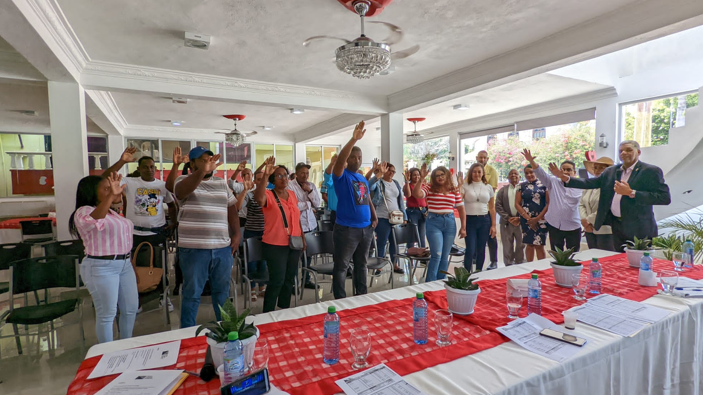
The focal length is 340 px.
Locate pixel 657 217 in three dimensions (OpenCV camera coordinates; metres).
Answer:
(4.35, 0.28, 4.80)

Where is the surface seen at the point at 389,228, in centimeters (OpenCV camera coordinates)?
(49, 40, 436)

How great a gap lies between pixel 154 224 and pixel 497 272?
10.6 ft

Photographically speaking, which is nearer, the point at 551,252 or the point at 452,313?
the point at 452,313

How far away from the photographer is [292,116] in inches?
292

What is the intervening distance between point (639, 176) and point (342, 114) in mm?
5475

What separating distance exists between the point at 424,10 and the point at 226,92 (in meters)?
2.94

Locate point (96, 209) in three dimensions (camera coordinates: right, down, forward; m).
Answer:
(-1.52, 0.07, 1.99)

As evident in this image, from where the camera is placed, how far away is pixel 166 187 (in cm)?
313

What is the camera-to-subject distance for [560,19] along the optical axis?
10.1ft

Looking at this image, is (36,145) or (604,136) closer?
(604,136)

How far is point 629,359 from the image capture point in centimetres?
134

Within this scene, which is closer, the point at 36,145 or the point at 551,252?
the point at 551,252

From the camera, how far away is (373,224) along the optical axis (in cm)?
309

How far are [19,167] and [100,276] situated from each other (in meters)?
7.99

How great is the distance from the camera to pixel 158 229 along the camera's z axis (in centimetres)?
357

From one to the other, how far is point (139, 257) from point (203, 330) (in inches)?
78.4

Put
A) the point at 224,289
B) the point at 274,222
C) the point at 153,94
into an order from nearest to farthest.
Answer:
1. the point at 224,289
2. the point at 274,222
3. the point at 153,94

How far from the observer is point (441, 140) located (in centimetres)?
1011

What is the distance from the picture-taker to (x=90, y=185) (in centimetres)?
204

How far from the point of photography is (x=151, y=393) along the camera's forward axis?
3.17 ft

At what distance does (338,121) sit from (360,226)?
5.16 meters

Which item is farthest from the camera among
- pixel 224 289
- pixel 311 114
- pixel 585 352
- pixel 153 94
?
pixel 311 114
